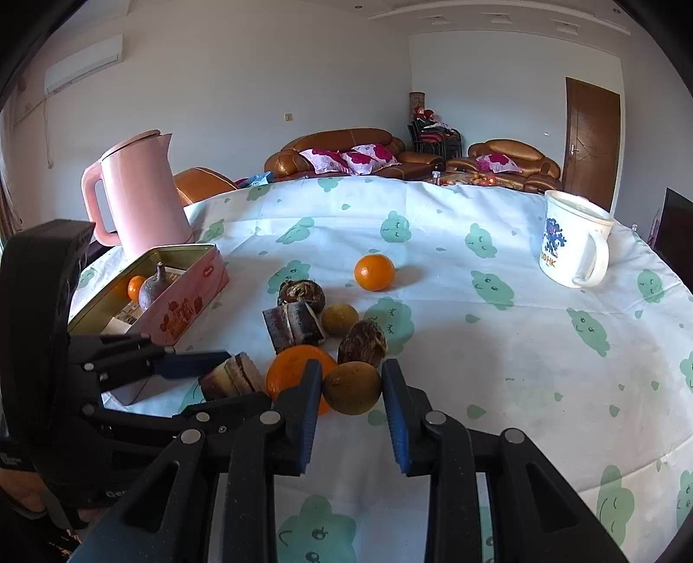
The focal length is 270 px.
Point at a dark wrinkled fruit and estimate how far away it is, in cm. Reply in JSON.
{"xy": [304, 290], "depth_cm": 22.6}
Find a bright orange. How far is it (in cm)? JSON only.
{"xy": [374, 272], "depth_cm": 24.7}
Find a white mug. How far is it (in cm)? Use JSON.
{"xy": [574, 257], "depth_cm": 21.7}
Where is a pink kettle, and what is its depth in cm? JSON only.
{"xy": [145, 206], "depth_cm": 31.4}
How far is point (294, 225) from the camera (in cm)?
40.0
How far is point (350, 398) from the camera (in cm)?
10.8
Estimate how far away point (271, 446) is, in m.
0.07
